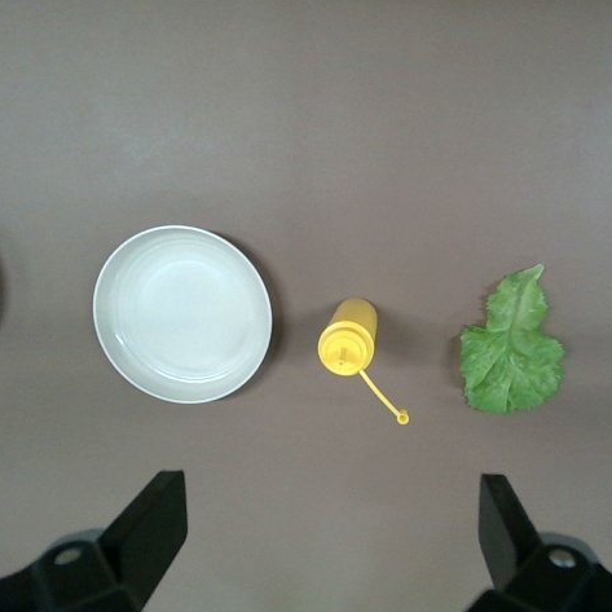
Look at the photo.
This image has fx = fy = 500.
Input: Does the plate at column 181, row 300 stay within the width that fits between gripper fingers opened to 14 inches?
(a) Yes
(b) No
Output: a
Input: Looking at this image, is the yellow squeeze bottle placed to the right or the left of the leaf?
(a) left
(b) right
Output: a
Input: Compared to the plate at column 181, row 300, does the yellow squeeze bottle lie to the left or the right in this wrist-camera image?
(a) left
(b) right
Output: b
